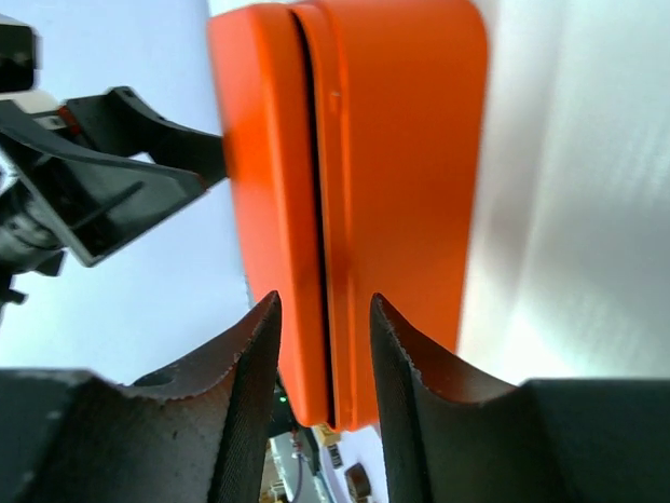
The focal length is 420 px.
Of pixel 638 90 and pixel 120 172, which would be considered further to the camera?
pixel 120 172

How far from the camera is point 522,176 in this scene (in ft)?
0.43

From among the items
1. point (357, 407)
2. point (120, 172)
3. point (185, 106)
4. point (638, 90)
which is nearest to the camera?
point (638, 90)

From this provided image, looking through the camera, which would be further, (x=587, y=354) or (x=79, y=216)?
(x=79, y=216)

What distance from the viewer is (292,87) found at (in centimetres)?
12.1

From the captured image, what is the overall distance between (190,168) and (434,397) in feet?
0.99

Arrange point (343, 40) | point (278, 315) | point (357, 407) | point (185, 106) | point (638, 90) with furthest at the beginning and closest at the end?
1. point (185, 106)
2. point (357, 407)
3. point (278, 315)
4. point (343, 40)
5. point (638, 90)

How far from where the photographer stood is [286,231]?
0.456ft

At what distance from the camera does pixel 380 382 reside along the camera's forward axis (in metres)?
0.12

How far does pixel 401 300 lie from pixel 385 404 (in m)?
0.06

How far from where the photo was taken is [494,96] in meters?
0.14

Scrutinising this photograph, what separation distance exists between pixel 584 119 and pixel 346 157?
64 mm

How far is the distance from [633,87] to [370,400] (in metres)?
0.14

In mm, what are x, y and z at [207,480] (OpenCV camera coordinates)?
(-20, 36, 65)

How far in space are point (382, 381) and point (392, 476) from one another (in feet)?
0.08

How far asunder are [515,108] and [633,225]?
0.05 meters

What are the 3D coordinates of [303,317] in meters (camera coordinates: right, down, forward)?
(-0.011, 0.024, 0.155)

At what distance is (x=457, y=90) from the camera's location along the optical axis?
13.4 centimetres

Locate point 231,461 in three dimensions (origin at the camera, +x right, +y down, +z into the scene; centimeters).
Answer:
(-1.9, 3.8, 7.7)

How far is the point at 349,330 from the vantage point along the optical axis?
0.526 feet

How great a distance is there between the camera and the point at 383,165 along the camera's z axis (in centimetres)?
13.5

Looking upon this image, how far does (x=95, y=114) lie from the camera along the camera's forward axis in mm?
299

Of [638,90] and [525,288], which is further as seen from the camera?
[525,288]
